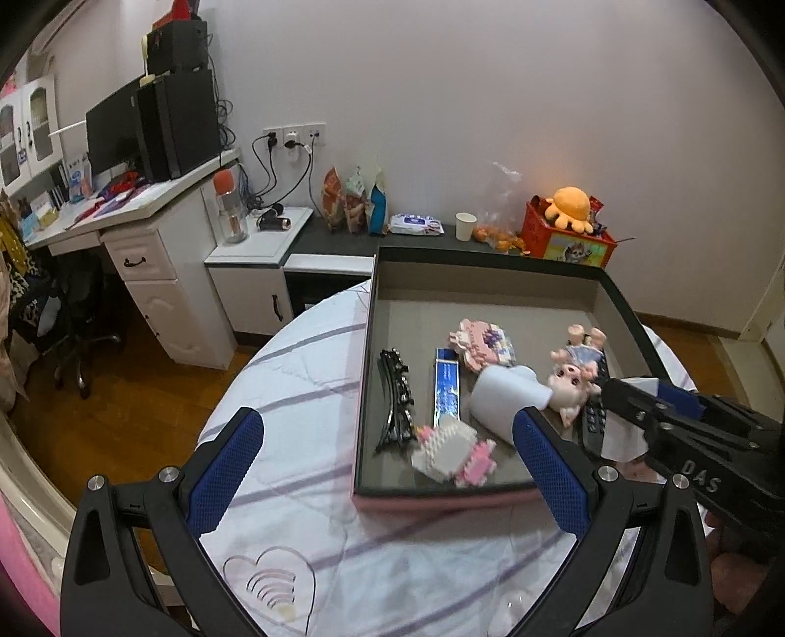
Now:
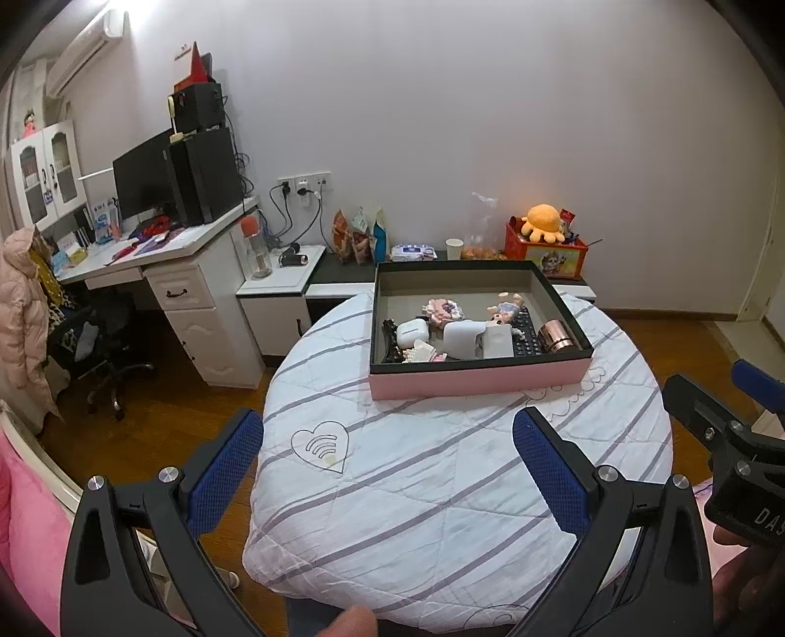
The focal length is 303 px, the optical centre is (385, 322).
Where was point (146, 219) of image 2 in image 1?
[118, 174]
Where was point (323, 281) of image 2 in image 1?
[306, 251]
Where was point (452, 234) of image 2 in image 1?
[463, 207]
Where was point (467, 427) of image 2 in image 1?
[508, 563]
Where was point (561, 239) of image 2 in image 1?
[589, 230]
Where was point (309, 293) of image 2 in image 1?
[289, 265]
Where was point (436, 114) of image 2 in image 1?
[460, 68]
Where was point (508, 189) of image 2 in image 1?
[533, 164]
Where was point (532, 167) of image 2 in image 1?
[564, 143]
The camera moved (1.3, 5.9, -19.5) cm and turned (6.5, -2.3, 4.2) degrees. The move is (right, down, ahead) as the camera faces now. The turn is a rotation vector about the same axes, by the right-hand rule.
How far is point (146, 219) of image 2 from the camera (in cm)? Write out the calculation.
Match in image 1: (118, 174)
Lens distortion: too large to triangulate
Estimated depth ≈ 122.1 cm
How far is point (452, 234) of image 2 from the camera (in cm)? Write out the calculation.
Match in image 1: (463, 207)
Lens distortion: too large to triangulate
Estimated depth ≈ 130.6 cm
